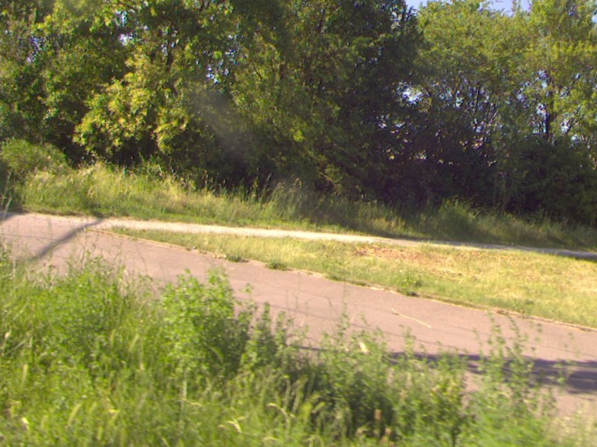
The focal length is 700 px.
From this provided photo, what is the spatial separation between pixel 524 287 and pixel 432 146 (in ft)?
55.8

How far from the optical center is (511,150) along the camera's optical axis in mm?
24497

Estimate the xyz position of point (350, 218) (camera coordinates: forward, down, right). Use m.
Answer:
(19.81, -0.15, 1.51)

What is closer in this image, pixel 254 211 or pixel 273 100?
pixel 254 211

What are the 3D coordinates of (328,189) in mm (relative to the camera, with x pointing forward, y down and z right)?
(24471, -1140, 1083)

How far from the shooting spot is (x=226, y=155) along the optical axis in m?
18.9

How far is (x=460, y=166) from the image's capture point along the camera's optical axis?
93.9ft

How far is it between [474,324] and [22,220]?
29.5 feet

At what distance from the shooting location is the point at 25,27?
69.8 ft

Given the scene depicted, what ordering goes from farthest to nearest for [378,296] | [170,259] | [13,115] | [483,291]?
1. [13,115]
2. [170,259]
3. [483,291]
4. [378,296]

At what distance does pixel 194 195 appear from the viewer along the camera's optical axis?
18348 mm

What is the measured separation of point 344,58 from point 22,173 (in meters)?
11.4

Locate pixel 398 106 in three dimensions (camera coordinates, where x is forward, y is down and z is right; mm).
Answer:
(27166, -4463, 3985)

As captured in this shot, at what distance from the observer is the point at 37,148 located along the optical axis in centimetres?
1726

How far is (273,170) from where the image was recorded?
794 inches

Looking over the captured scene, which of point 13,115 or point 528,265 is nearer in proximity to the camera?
point 528,265

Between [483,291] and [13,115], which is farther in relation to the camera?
[13,115]

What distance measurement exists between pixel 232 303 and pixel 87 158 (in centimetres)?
1398

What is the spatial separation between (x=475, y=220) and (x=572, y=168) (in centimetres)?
673

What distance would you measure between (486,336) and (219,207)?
35.5 feet

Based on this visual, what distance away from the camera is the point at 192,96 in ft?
59.5

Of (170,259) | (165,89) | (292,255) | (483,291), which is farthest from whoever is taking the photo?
(165,89)

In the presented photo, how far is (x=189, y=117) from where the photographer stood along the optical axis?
18.2 meters
